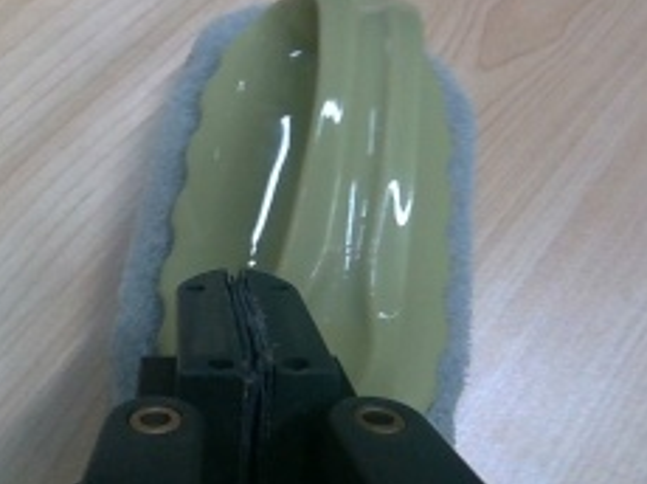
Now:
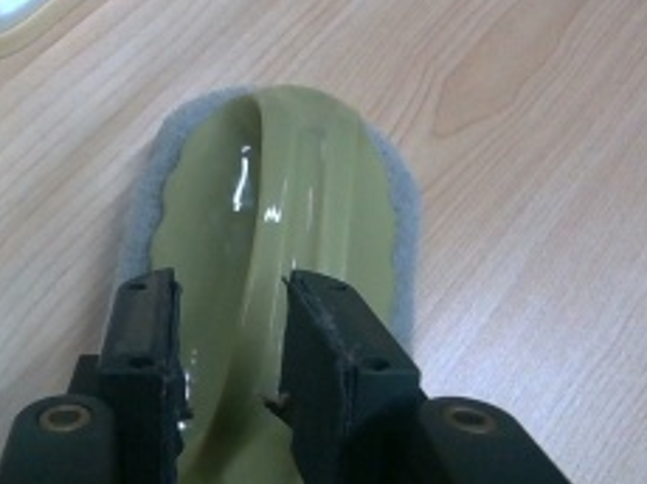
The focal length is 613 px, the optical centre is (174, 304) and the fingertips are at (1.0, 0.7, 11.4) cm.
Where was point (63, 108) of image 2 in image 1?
[87, 30]
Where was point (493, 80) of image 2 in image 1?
[539, 13]
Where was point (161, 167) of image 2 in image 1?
[198, 76]
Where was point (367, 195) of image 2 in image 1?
[428, 105]
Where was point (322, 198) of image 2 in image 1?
[386, 97]
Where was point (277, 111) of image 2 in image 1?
out of view
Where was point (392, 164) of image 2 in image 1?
[443, 84]
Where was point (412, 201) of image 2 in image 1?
[466, 122]
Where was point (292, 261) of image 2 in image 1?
[351, 172]
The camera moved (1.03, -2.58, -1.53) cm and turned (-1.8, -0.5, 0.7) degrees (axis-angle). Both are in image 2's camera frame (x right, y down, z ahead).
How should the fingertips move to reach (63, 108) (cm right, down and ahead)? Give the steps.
Same point in image 1: (87, 30)
Lens distortion: small
With the camera's turn undone = (87, 30) rotated by (1.8, 0.5, -0.7) degrees = (88, 8)
Disparity in y = 8 - 108 = -100 px
Pixels from centre = 8 - 304 = -296 px
Depth = (focal length * move down - pixels from centre * move ahead) / disparity = (613 * (-2.58) - (-296) * (-1.53)) / (-100) = (-1581.54 - 452.88) / (-100) = -2034.42 / (-100) = 20.3 cm
Right of the camera = (x - centre x) * depth / focal length = (63 - 174) * 20.3 / 613 = -3.7 cm
Down from the camera = (y - centre y) * depth / focal length = (108 - 304) * 20.3 / 613 = -6.5 cm
From the fingertips = (right, down, depth) - fingertips = (-3.7, -6.5, 20.3) - (1.0, 0.7, 11.4) = (-4.7, -7.2, 8.9) cm
Between the fingers? no
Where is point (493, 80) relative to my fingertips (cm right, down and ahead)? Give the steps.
Same point in image 1: (539, 13)
Lens distortion: small
With the camera's turn undone = (539, 13) rotated by (1.8, 0.5, -0.7) degrees = (548, -17)
Disparity in y = -17 - 80 = -97 px
Pixels from centre = -17 - 304 = -321 px
Depth = (focal length * move down - pixels from centre * move ahead) / disparity = (613 * (-2.58) - (-321) * (-1.53)) / (-97) = (-1581.54 - 491.13) / (-97) = -2072.67 / (-97) = 21.4 cm
Right of the camera ≈ 11.3 cm
Down from the camera ≈ -7.9 cm
From the fingertips = (right, down, depth) - fingertips = (11.3, -7.9, 21.4) - (1.0, 0.7, 11.4) = (10.3, -8.6, 10.0) cm
Between the fingers? no
